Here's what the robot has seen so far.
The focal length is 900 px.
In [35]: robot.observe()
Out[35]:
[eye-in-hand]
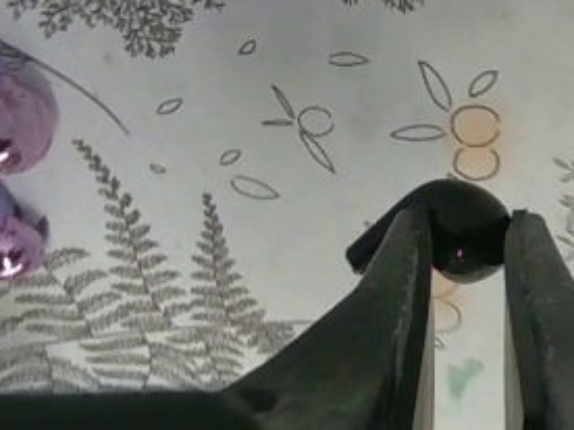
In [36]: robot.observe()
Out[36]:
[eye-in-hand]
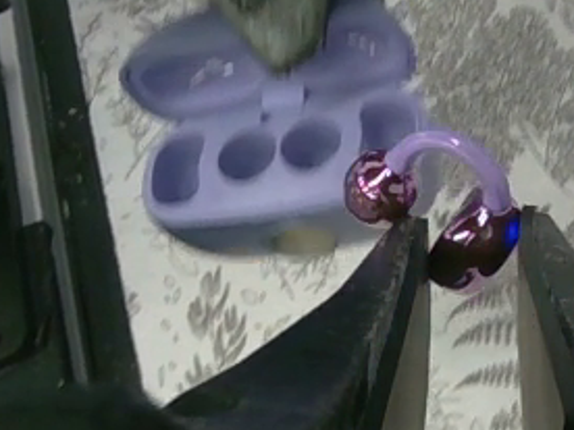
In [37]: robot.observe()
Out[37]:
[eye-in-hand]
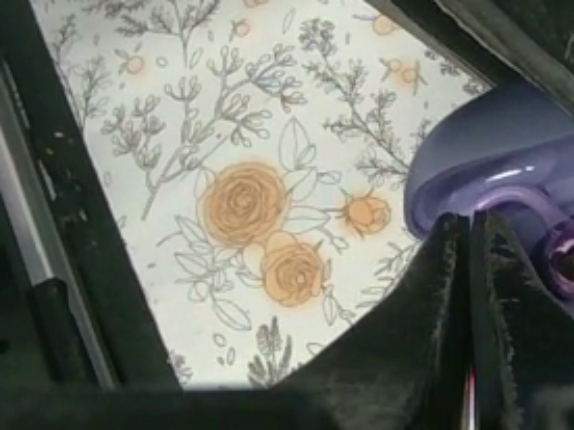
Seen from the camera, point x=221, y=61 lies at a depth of 0.44 meters.
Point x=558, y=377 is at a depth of 0.08 meters.
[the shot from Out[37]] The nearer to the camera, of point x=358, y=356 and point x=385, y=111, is point x=358, y=356.
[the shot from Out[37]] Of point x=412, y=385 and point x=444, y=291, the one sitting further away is point x=444, y=291.
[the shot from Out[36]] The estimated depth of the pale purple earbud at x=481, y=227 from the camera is 0.14 meters.
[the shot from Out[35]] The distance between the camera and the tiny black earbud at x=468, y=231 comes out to 0.14 meters.
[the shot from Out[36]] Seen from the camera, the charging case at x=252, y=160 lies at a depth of 0.20 meters.
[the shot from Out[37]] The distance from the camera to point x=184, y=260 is 0.41 meters.
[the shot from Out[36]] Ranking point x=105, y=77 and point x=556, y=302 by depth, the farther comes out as point x=105, y=77.
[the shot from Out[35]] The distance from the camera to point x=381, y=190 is 0.18 meters.
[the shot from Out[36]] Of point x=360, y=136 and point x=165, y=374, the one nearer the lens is point x=360, y=136.
